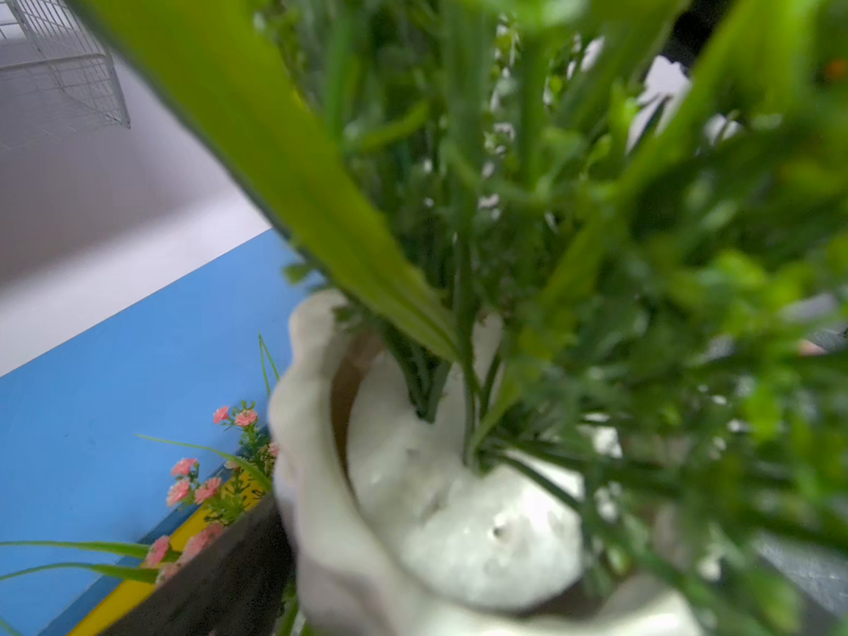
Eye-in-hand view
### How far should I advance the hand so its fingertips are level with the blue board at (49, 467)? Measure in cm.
About 9 cm

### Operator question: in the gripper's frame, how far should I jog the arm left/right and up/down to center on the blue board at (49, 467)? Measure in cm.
24 cm to the left and 9 cm down

